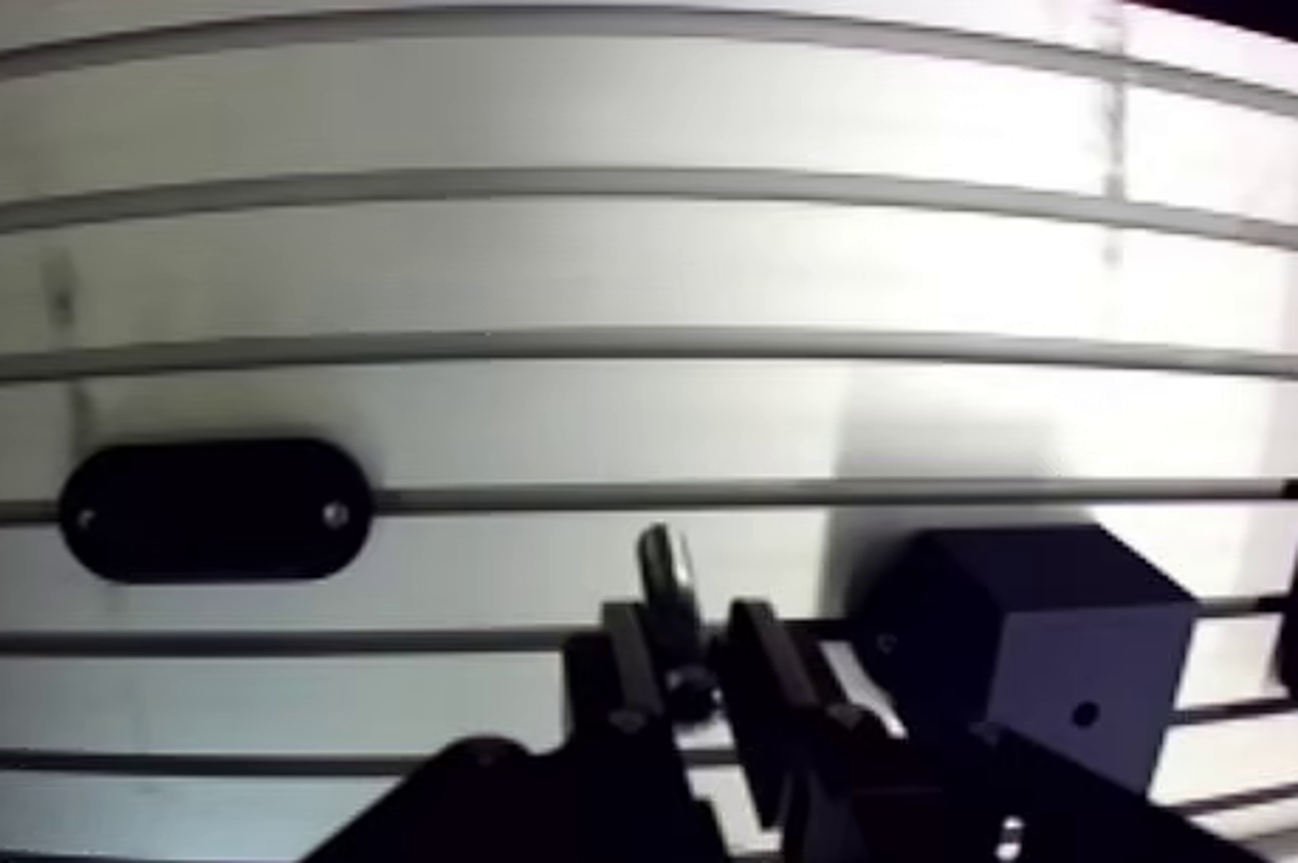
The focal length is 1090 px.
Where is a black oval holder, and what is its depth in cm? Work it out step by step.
Pixel: (213, 509)
Edge pixels: (217, 438), (217, 582)
Span in pixels = 582 - 438 = 144 px
True span ≈ 4.6 cm
Distance = focal length * true span / span in pixels = 1090 * 4.6 / 144 = 34.8 cm
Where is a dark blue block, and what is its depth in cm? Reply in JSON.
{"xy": [1028, 664], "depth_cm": 29.1}
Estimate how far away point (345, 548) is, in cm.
33.7
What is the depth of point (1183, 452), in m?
0.34
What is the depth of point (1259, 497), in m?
0.35
